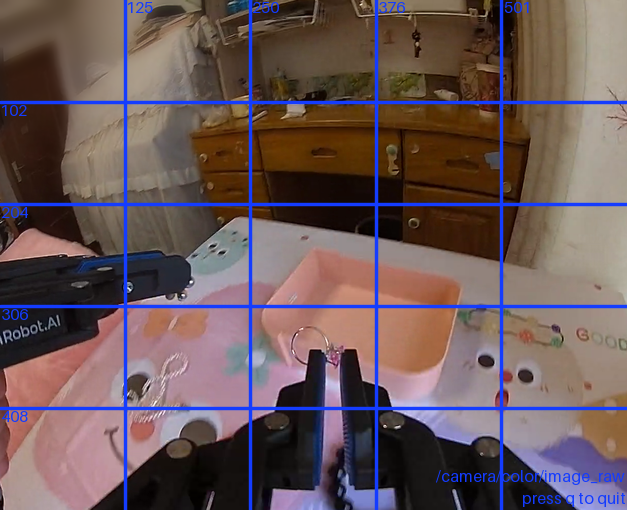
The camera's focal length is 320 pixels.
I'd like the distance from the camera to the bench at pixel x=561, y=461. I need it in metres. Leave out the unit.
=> 0.16
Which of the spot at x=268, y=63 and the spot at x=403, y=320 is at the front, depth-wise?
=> spot at x=403, y=320
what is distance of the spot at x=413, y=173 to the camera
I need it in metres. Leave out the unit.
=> 0.84
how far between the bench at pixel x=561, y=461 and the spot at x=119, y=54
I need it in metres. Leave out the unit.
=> 2.34
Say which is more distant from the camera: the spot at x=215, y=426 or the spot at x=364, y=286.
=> spot at x=364, y=286
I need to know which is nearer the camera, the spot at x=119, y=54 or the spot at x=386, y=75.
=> spot at x=386, y=75
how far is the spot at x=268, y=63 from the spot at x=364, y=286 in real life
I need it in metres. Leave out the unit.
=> 1.43
